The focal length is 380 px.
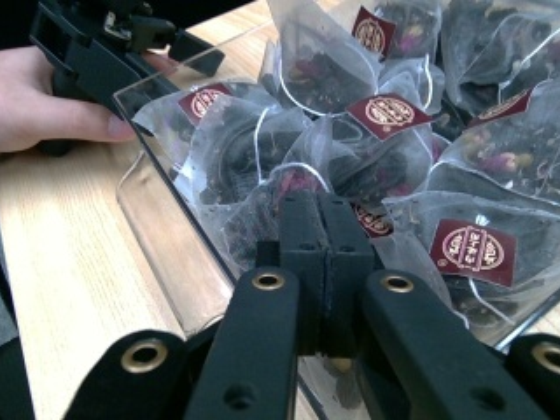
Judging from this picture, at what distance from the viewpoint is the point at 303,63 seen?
13.9cm

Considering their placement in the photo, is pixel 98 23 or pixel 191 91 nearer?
pixel 191 91

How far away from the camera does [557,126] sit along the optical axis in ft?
0.34

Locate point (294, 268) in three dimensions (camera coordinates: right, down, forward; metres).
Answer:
(0.003, 0.012, 0.081)

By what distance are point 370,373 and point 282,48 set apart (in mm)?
119

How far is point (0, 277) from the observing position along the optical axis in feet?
1.30

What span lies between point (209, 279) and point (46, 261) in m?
0.10

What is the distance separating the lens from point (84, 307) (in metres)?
0.20

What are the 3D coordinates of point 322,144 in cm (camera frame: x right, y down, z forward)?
(1.3, -2.0, 11.8)

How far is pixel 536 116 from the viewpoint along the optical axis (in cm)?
10.7

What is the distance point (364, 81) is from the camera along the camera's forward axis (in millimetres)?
131

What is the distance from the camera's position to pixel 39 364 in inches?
7.19

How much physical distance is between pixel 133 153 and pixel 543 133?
0.797 ft

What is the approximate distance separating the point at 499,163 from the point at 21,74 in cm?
26.1

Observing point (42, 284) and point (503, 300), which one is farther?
point (42, 284)

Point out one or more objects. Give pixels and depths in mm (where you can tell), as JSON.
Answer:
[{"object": "clear plastic box", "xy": [172, 237]}, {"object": "tea bags", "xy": [385, 119], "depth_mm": 117}, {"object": "desk", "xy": [74, 254], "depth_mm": 221}]

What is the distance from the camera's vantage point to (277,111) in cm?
12.9

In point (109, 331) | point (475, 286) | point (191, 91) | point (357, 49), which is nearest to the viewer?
point (475, 286)
